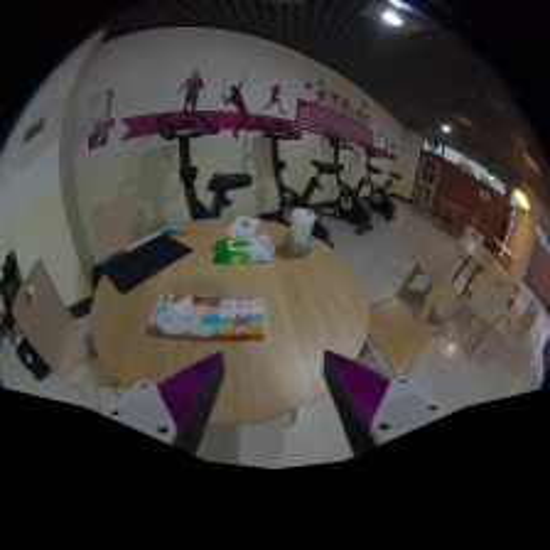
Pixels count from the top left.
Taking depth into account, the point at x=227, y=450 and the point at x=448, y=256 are 14.6 feet apart.
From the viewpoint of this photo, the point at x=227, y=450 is 2.6 feet away.
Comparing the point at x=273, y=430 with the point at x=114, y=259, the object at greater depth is the point at x=273, y=430.
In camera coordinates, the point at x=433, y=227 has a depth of 14.7 feet.
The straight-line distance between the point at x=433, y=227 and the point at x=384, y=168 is 7.1 feet.
